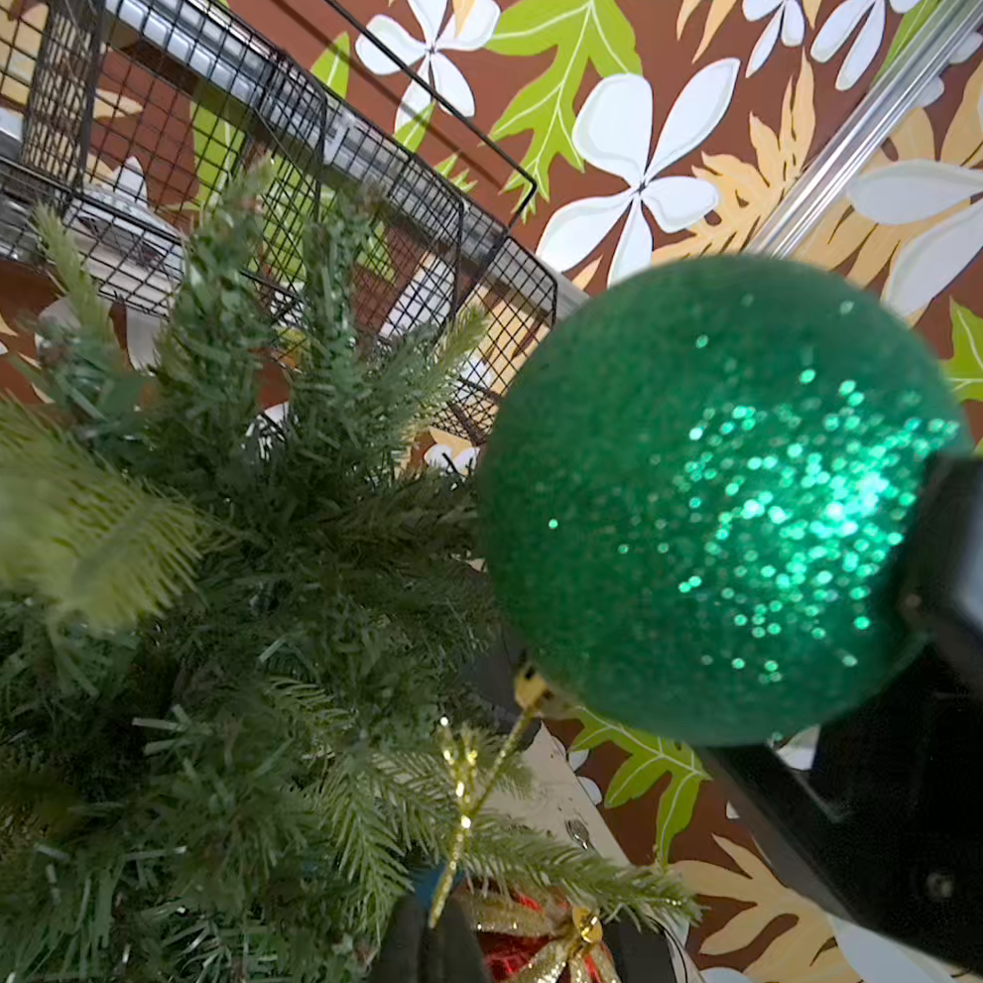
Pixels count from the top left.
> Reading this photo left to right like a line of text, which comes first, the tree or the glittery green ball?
The tree.
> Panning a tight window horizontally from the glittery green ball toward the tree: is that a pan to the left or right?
Left.
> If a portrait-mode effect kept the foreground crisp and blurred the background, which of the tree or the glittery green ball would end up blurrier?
The tree.
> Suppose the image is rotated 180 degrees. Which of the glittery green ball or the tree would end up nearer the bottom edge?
The glittery green ball.
